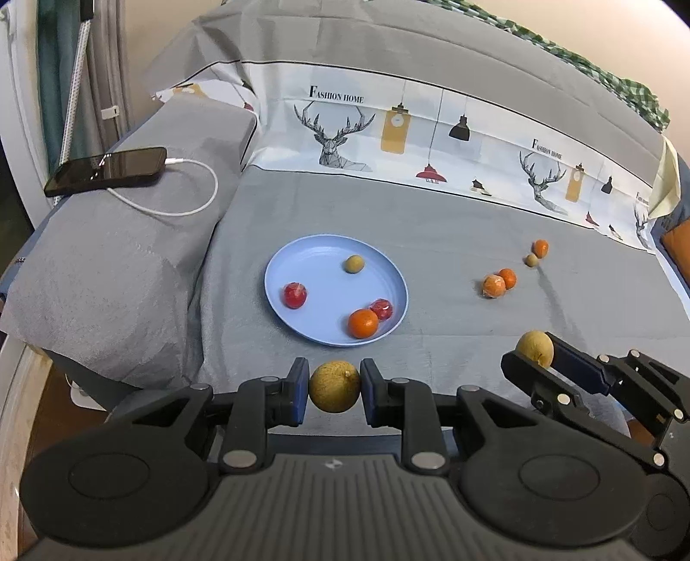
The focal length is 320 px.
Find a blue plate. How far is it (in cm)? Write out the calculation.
Position in the image: (302, 263)
Endpoints: (264, 271), (406, 310)
Size in pixels = √((406 − 264)² + (310 − 271)²) = 147 px
Physical size ≈ 19.8 cm
Depth = focal length × physical size ÷ size in pixels = 320 × 19.8 ÷ 147 = 43.1 cm
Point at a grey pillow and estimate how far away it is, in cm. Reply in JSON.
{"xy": [112, 242], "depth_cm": 25.3}
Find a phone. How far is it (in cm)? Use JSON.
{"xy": [108, 170], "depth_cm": 28.8}
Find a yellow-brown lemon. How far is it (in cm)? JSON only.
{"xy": [335, 387], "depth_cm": 12.1}
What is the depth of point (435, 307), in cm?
46.7
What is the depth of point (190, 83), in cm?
56.2
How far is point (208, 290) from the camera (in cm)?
37.6
